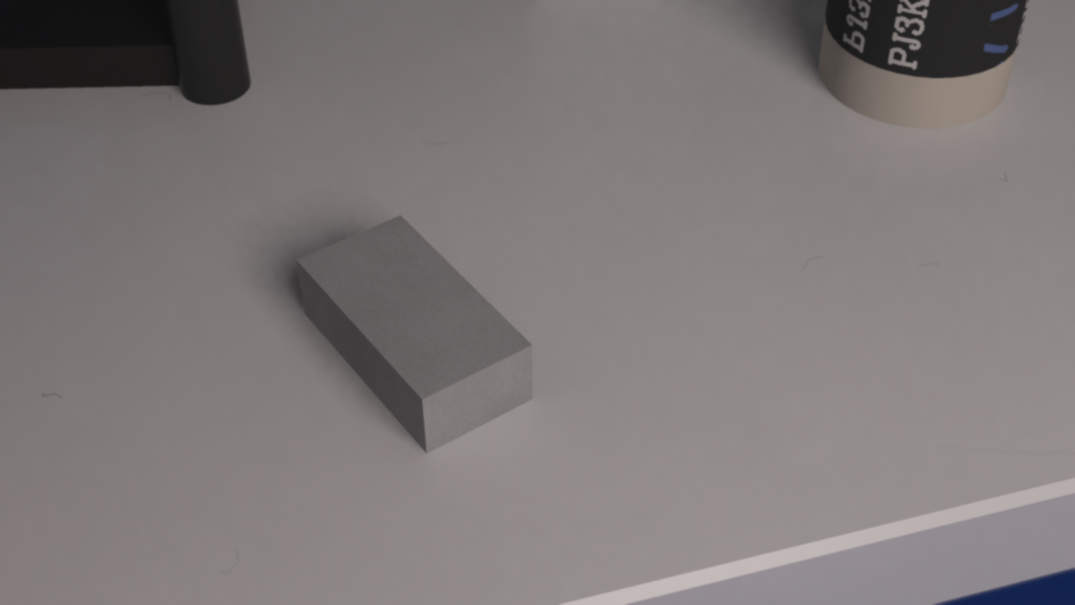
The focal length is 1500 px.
Give me the depth of the block at (416,332). Give it in inches. -> The photo places the block at (416,332) at a depth of 11.7 in.
From where the camera stands, is point (313,308) or point (85,2) closer? -> Depth-wise, of point (313,308) and point (85,2), the nearer is point (313,308).
Give me the direct distance from point (475,404) to the block at (416,332). Give it in inches. -> The vector from point (475,404) to the block at (416,332) has a length of 0.7 in.
If I'm looking through this camera, how far away is point (475,404) (inches)? -> Point (475,404) lies at roughly 11.6 in from the camera.
how far point (354,425) from point (85,2)
Give it in inches. -> The estimated distance from point (85,2) to point (354,425) is 6.4 in.
